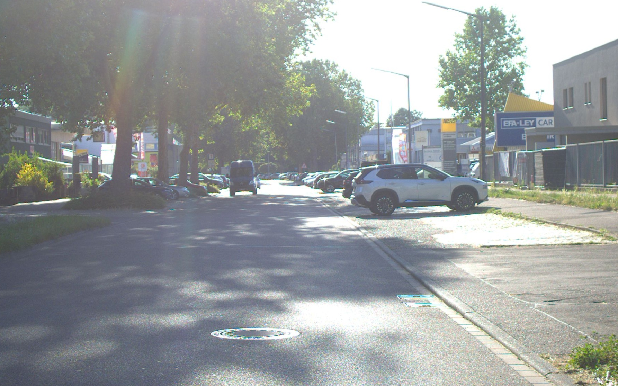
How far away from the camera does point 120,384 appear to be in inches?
345

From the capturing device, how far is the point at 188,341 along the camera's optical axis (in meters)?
11.1

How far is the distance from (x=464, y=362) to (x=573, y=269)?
7.98 meters

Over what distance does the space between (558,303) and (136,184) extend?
44588 mm

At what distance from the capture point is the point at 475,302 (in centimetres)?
1420

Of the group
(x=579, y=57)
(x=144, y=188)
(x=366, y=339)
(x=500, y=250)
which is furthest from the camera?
(x=579, y=57)

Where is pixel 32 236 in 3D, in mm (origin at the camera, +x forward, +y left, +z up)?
(24919, 5819, -912)

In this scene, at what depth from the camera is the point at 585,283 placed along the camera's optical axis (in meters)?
15.9

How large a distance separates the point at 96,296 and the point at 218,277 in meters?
2.50

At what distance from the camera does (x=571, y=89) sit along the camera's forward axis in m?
75.4

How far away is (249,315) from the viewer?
1313 cm

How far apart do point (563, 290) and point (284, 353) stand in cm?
583

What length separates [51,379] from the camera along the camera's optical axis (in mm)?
9101

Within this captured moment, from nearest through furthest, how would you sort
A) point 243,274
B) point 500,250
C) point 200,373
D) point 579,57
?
point 200,373 → point 243,274 → point 500,250 → point 579,57

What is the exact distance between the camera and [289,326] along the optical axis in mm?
12095

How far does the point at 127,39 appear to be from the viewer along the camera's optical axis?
5701 cm

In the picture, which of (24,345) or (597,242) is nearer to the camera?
(24,345)

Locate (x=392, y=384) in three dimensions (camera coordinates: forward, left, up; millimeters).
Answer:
(8806, -616, -1413)

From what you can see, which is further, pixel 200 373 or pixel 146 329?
pixel 146 329

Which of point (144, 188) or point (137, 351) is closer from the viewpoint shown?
point (137, 351)

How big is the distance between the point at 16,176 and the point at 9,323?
55046 mm

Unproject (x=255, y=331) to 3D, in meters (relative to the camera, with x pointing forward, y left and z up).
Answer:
(11.81, 0.53, -1.37)

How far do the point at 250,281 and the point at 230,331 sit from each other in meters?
5.46
